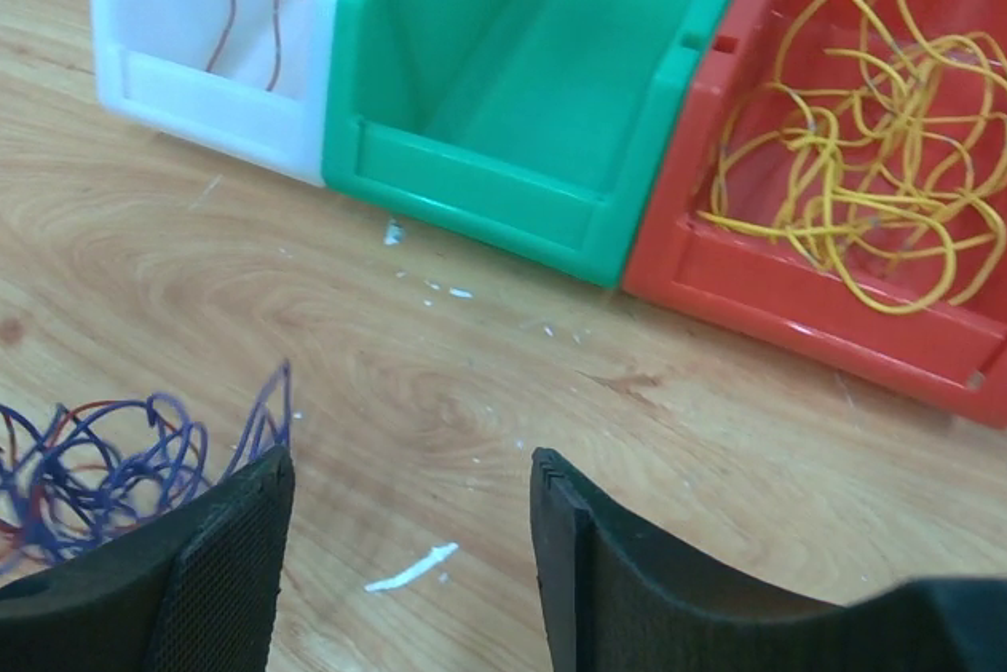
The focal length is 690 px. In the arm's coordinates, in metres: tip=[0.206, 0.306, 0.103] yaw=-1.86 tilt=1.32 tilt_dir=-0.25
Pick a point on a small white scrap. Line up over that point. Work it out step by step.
Small white scrap: at (439, 554)
Where the gripper would land: (466, 554)
Offset right in the picture: about -0.009 m
Offset up in the picture: about -0.001 m
Picture right, in the arm's axes = (cos(yaw), sin(yaw)) = (cos(-1.86), sin(-1.86)) = (-0.285, -0.958)
Picture up, in the arm's axes = (-sin(yaw), cos(yaw)) = (0.958, -0.285)
Move = offset right * picture right + offset up * picture up = -0.009 * (-0.285, -0.958) + (-0.001) * (0.958, -0.285) = (0.002, 0.009) m
Goal = tip + move = (0.206, 0.306) + (0.002, 0.009) = (0.208, 0.315) m
Distance to move = sqrt(0.002^2 + 0.009^2) = 0.009 m
Lined up already (within 0.02 m)? 0.009 < 0.02, so yes
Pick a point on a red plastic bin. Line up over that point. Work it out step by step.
Red plastic bin: at (975, 358)
Where the gripper would land: (466, 554)
Offset right in the picture: about 0.150 m
Offset up in the picture: about 0.042 m
Picture right, in the arm's axes = (cos(yaw), sin(yaw)) = (cos(-1.86), sin(-1.86)) = (-0.285, -0.958)
Picture up, in the arm's axes = (-sin(yaw), cos(yaw)) = (0.958, -0.285)
Move = offset right * picture right + offset up * picture up = 0.150 * (-0.285, -0.958) + 0.042 * (0.958, -0.285) = (-0.003, -0.156) m
Goal = tip + move = (0.206, 0.306) + (-0.003, -0.156) = (0.203, 0.150) m
Distance to move = sqrt((-0.003)^2 + (-0.156)^2) = 0.156 m
Lined up already (within 0.02 m)? 0.156 >= 0.02, so no
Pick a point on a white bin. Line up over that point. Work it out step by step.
White bin: at (157, 35)
Where the gripper would land: (466, 554)
Offset right in the picture: about -0.130 m
Offset up in the picture: about 0.222 m
Picture right, in the arm's axes = (cos(yaw), sin(yaw)) = (cos(-1.86), sin(-1.86)) = (-0.285, -0.958)
Picture up, in the arm's axes = (-sin(yaw), cos(yaw)) = (0.958, -0.285)
Move = offset right * picture right + offset up * picture up = -0.130 * (-0.285, -0.958) + 0.222 * (0.958, -0.285) = (0.250, 0.061) m
Goal = tip + move = (0.206, 0.306) + (0.250, 0.061) = (0.456, 0.367) m
Distance to move = sqrt(0.250^2 + 0.061^2) = 0.257 m
Lined up already (within 0.02 m)? 0.257 >= 0.02, so no
